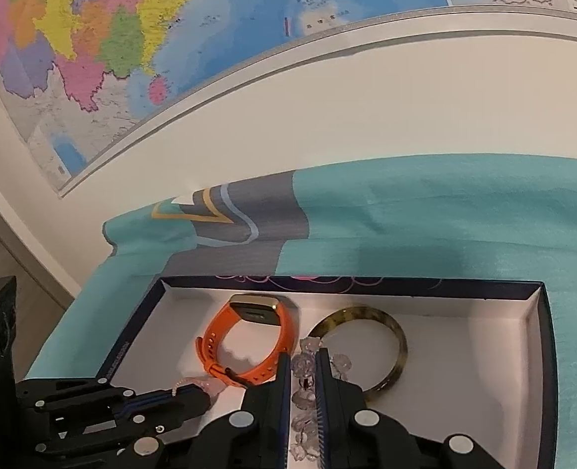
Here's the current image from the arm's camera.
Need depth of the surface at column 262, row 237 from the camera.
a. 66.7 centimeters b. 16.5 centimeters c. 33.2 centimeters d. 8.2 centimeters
c
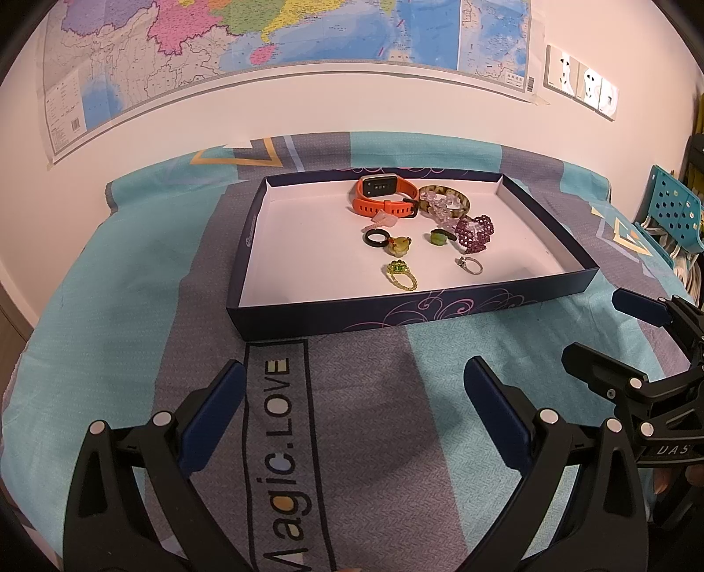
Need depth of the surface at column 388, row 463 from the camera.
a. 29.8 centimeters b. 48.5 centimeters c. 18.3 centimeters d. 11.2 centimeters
d
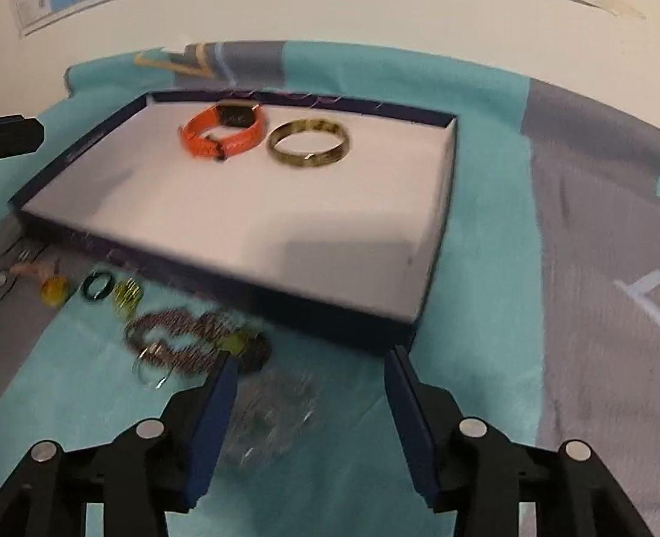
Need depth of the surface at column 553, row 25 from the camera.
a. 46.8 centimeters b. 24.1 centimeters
b
